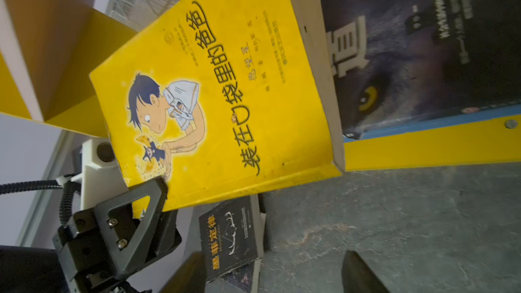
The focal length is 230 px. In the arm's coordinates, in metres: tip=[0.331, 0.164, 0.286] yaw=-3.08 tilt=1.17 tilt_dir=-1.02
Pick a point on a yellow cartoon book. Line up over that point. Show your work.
Yellow cartoon book: at (215, 91)
Where the gripper would land: (456, 262)
Offset right in the image ≈ -0.044 m
Offset up in the image ≈ 0.100 m
Image right, in the arm's axes = (cos(yaw), sin(yaw)) = (cos(-3.08), sin(-3.08)) = (-0.998, -0.062)
Image up, in the arm's axes = (-sin(yaw), cos(yaw)) = (0.062, -0.998)
Move = offset right · image right + offset up · image up = -0.044 · (-0.998, -0.062) + 0.100 · (0.062, -0.998) = (0.050, -0.097) m
Target = tip + move = (0.331, 0.164) + (0.050, -0.097) = (0.381, 0.067) m
Distance to move = √(0.050² + (-0.097)²) = 0.109 m
Lined up before the move (within 0.02 m)? 0.109 ≥ 0.02, so no
